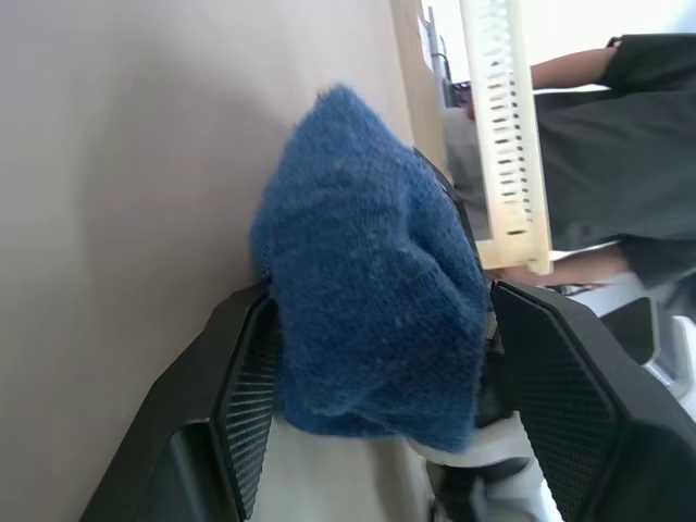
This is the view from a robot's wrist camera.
Is the breadth of the sock smaller than 79 mm? True or false?
true

Sanity check: how long is the sock really? I need it in mm.
~78 mm

i need the depth for the sock
I need it in mm.
~79 mm

